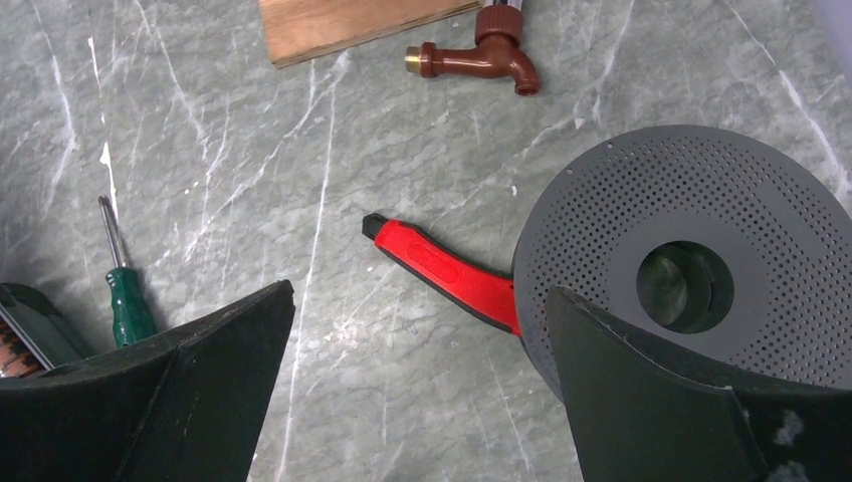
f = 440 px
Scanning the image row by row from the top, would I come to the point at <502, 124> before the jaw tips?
yes
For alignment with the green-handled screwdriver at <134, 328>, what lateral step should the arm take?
9.1 in left
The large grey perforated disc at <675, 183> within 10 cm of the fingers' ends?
no
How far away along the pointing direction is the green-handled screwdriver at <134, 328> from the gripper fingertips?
3.3 in
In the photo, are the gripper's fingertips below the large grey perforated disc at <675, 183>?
yes
